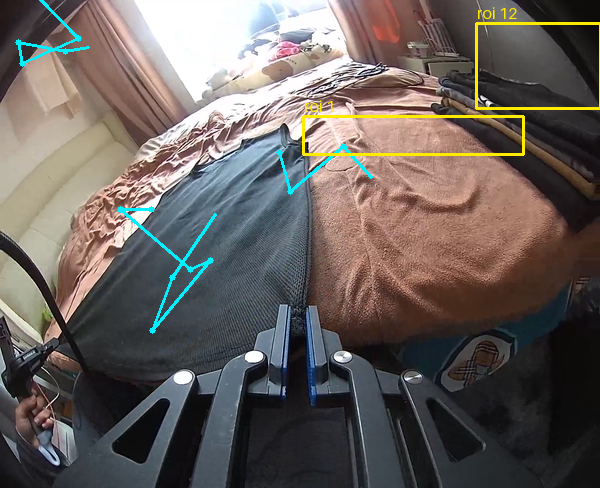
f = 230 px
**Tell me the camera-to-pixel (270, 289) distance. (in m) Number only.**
0.187

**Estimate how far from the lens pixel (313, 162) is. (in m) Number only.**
0.291

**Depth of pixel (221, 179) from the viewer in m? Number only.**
0.329

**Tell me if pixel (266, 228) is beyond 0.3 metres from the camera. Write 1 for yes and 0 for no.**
0

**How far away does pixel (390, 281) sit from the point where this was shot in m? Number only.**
0.170

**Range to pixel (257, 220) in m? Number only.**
0.242

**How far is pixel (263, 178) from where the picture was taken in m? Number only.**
0.292

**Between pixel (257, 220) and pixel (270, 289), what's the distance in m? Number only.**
0.087

